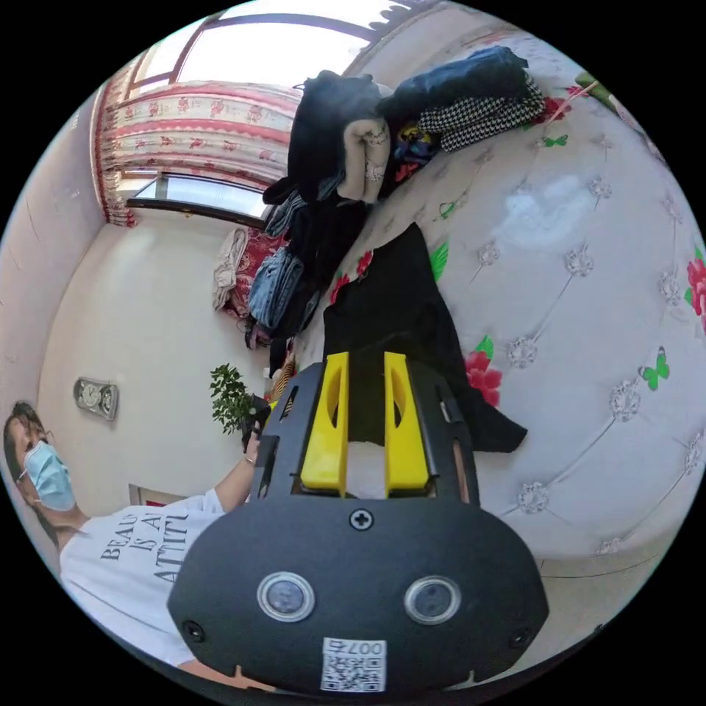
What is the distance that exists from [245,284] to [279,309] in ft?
2.956

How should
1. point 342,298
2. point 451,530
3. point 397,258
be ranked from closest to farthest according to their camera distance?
point 451,530, point 397,258, point 342,298

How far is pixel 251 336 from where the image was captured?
1718 mm

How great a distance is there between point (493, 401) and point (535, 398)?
0.055 m

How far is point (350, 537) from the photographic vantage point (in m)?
0.042

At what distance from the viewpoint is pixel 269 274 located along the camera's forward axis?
95.1cm

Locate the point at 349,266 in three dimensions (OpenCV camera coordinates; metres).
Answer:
(-0.018, -0.367, 0.772)

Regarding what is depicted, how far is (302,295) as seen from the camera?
0.978m

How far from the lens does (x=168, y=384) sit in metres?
1.451

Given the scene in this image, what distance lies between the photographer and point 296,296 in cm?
96.4

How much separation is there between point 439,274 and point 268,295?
82.8 cm

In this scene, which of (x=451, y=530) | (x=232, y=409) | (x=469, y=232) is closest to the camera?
(x=451, y=530)

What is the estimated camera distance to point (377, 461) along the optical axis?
389 mm

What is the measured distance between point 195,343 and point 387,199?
1.980 metres

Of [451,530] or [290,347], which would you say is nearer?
[451,530]

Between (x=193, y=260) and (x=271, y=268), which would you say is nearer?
(x=271, y=268)

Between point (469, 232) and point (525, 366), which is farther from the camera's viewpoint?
point (469, 232)

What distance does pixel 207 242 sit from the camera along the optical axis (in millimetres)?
1791

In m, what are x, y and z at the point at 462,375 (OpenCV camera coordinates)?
(0.151, 0.022, 0.266)

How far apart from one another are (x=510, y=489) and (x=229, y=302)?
2215mm

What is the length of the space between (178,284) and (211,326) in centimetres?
63.7

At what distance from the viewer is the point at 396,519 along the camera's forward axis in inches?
1.80

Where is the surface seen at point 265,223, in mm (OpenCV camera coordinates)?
(-862, -1308, 1641)
